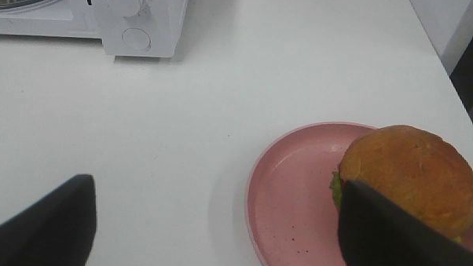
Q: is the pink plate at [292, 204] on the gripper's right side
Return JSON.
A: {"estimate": true}
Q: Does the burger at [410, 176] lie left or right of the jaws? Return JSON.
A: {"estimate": "right"}
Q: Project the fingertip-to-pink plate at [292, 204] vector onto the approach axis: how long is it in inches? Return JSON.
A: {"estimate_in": 8.6}
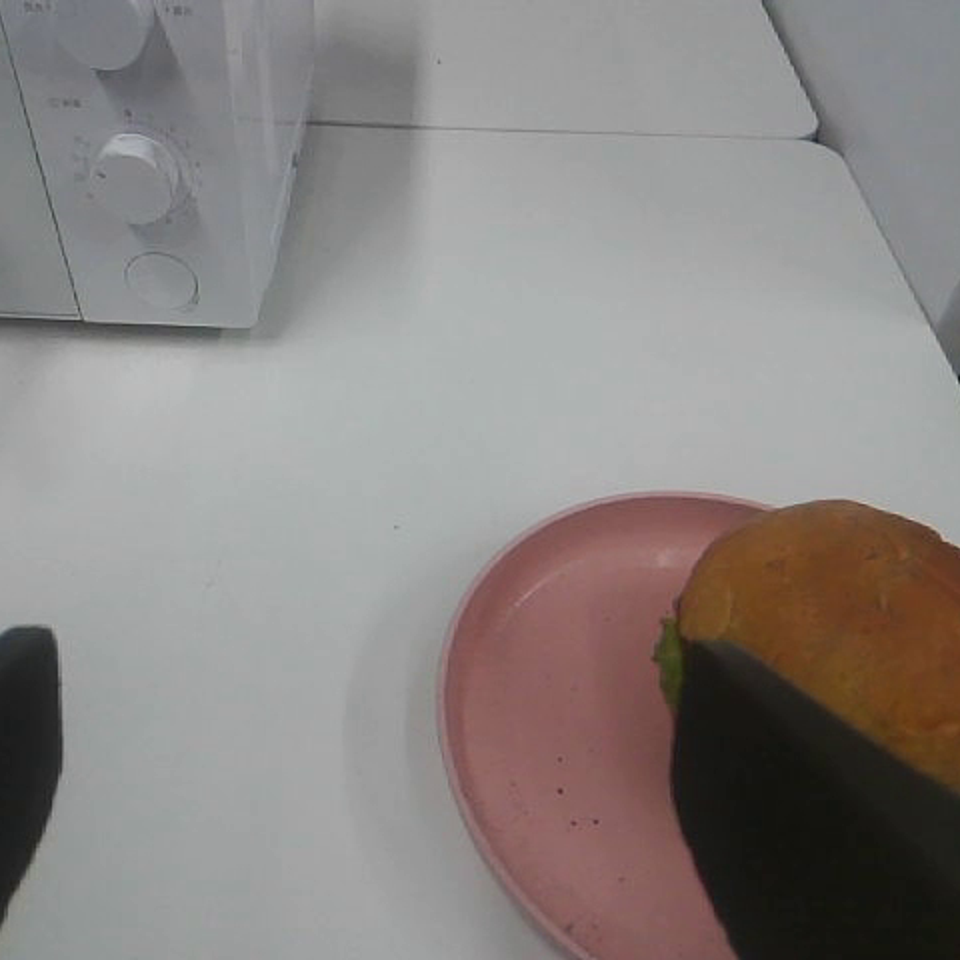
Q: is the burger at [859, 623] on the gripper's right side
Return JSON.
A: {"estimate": true}
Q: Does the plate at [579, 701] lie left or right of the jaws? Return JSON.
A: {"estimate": "right"}
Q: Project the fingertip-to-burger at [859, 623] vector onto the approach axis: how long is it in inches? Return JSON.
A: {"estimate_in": 6.0}
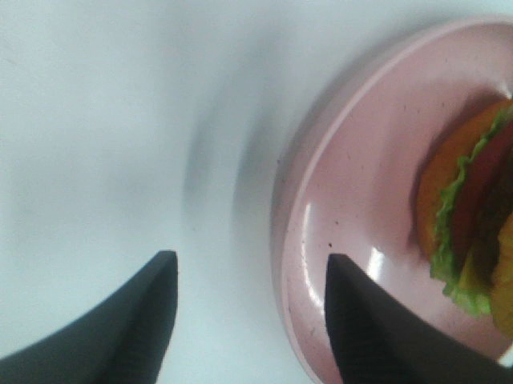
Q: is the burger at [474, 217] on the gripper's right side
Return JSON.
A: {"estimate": true}
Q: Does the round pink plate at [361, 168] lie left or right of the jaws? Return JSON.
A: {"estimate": "right"}
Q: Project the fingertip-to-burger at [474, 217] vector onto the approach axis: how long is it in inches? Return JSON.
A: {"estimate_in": 2.1}
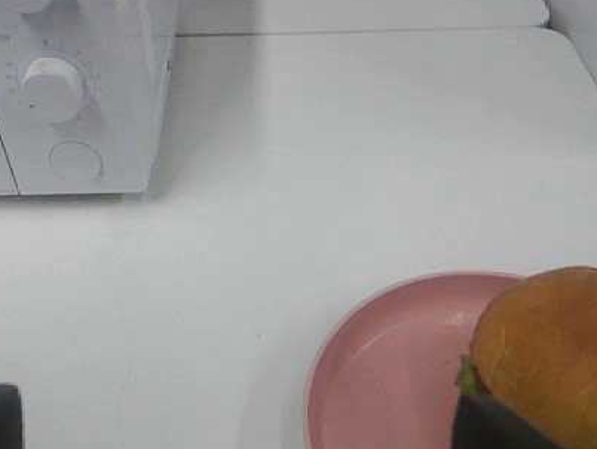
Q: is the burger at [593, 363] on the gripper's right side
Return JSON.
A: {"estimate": true}
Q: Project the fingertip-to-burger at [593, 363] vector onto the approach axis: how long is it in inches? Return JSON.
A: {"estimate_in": 6.9}
